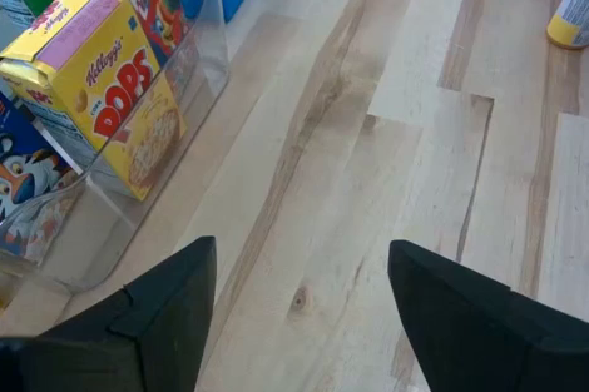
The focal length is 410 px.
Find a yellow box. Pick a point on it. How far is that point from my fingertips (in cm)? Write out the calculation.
Where the fingertips would meet: pixel (304, 255), depth ≈ 11.0 cm
Yellow box: pixel (78, 67), depth ≈ 20.7 cm
Ahead = object depth − fingertip depth = 20.7 − 11.0 = 9.7 cm
Right of the fingertips ≈ -10.7 cm
Down from the fingertips ≈ -7.9 cm
Straight-line distance = √(ahead² + right² + down²) = √(9.7² + (-10.7)² + (-7.9)²) = 16.5 cm
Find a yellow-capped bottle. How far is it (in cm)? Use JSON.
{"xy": [584, 13], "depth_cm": 29.9}
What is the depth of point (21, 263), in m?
0.263
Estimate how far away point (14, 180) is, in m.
0.246
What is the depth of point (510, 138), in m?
0.289
